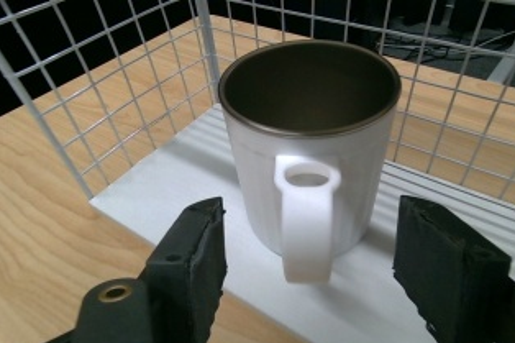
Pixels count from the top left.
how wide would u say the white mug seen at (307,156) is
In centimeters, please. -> Close to 7.7 cm.
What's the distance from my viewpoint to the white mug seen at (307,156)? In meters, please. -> 0.149 m, roughly.
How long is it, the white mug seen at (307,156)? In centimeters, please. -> It measures roughly 12.7 cm.
